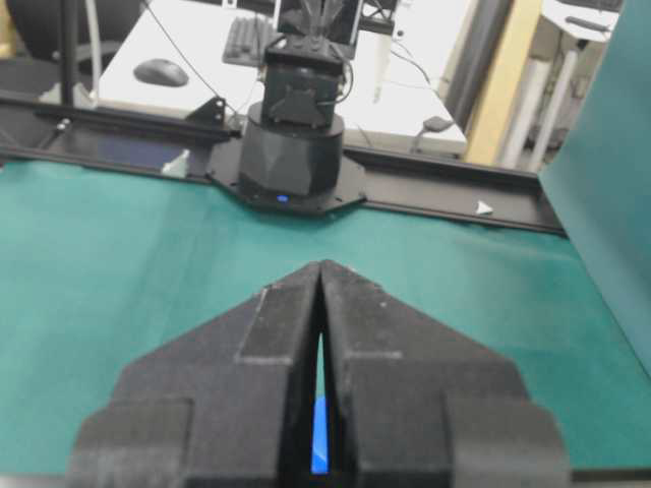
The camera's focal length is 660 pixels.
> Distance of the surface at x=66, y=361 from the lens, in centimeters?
52.2 centimeters
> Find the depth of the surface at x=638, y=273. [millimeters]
680 millimeters
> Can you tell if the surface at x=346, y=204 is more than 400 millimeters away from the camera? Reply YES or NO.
YES
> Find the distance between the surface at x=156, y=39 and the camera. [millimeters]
1341 millimeters
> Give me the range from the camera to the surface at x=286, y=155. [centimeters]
74.0 centimeters
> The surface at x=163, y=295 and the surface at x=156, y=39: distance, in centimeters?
88.6 centimeters
